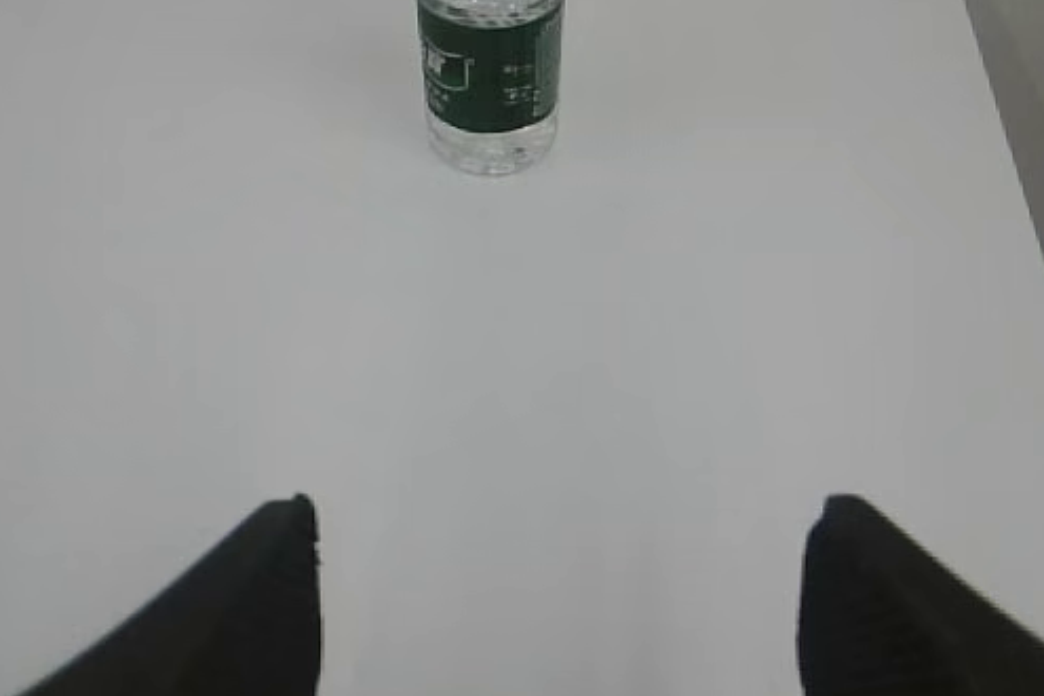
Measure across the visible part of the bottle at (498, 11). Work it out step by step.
Real size ≈ 5.8 cm
Opposite edges: (416, 11), (564, 11)
Apparent size = 564 − 416 = 148 px
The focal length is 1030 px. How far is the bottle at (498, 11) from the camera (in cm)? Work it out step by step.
Depth = focal length × real size / apparent size = 1030 × 5.8 / 148 = 40.4 cm
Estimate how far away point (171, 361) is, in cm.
38.6
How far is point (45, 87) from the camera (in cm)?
46.5
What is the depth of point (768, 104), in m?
0.502
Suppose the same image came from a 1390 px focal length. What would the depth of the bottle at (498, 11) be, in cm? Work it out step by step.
Depth = focal length × real size / apparent size = 1390 × 5.8 / 148 = 54.5 cm
